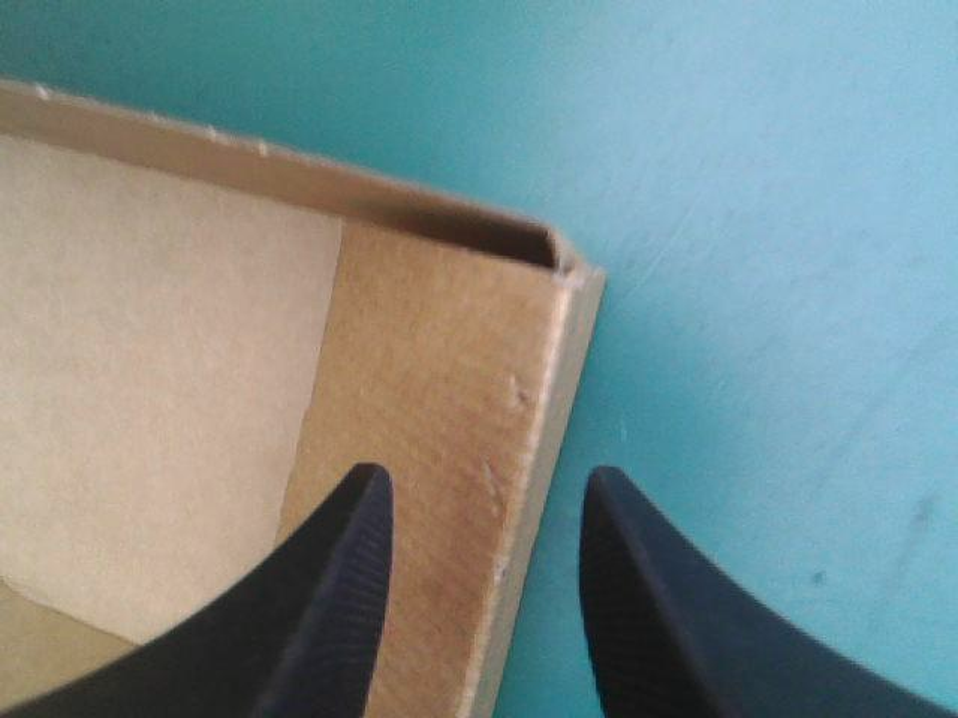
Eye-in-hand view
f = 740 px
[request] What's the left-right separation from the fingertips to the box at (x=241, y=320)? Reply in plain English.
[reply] It comes to 9.0 cm left.
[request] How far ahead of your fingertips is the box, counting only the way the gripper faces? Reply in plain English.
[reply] Still 15.8 cm.
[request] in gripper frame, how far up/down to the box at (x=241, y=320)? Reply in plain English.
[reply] Move the gripper 2.4 cm down.
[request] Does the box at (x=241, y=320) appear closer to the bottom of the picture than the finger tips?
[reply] No.
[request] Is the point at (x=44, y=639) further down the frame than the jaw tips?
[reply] Yes.
